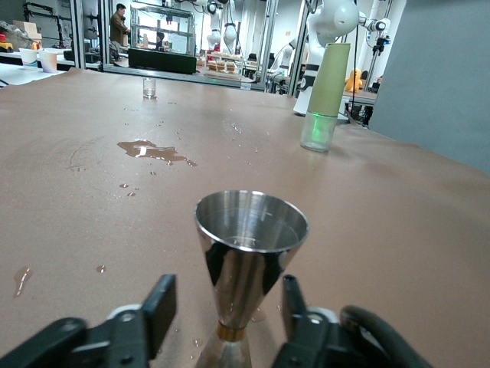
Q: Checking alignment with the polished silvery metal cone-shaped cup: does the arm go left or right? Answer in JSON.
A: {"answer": "right"}
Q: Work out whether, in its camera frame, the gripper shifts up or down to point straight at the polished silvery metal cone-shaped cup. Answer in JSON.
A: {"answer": "up"}
